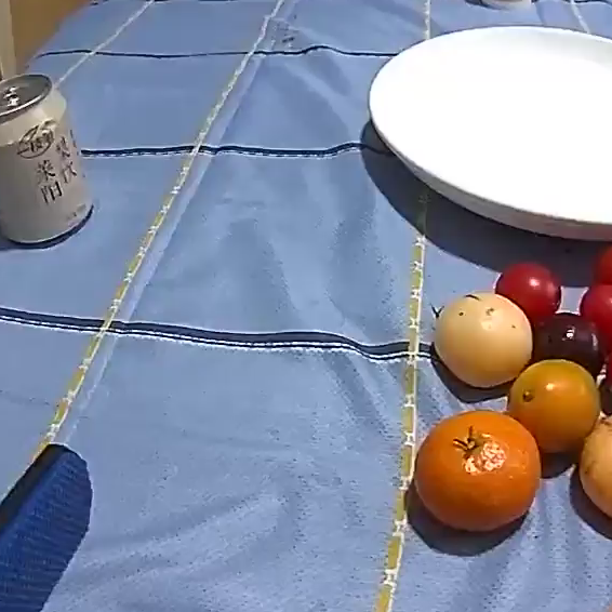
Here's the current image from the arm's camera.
- If each half of the frame held a separate inventory, which half's inventory, left or right, would contain the white plate seen at (554, 132)?
- right
- Would the white plate seen at (554, 132) mostly fit inside a crop of the image's right half?
- yes
